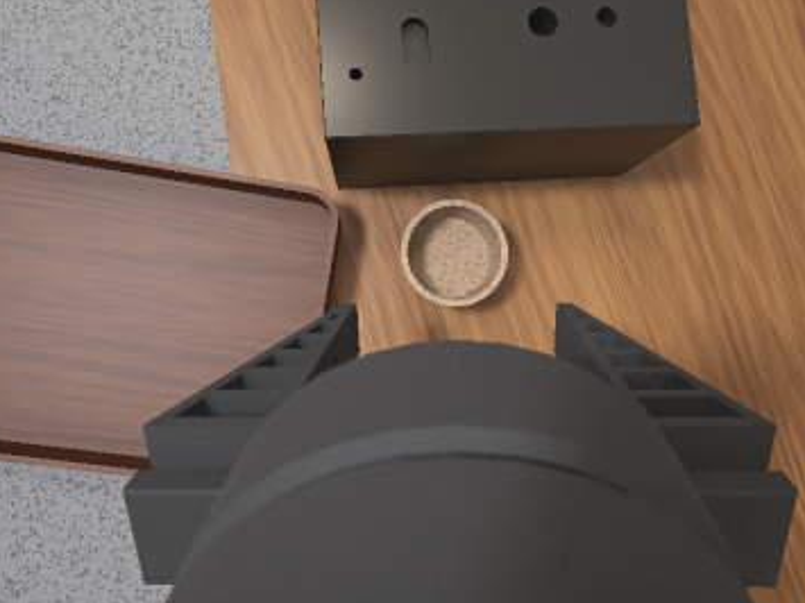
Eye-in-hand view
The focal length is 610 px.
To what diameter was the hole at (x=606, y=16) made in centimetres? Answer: about 0.6cm
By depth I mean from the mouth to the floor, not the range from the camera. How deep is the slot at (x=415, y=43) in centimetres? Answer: about 0.4cm
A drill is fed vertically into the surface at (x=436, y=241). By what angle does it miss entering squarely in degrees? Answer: about 0 deg
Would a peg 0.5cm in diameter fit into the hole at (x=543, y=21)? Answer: yes
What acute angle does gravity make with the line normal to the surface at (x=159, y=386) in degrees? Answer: about 0 deg
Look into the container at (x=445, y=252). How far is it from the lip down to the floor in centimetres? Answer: about 1.6cm
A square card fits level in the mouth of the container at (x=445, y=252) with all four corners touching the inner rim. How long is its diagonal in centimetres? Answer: about 3.4cm
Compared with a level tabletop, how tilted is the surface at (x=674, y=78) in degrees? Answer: about 0 deg
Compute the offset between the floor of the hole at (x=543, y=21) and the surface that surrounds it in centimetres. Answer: about 1.2cm
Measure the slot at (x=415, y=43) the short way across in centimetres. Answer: about 0.8cm
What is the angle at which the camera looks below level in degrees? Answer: about 86 deg
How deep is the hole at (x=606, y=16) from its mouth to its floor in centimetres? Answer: about 0.6cm
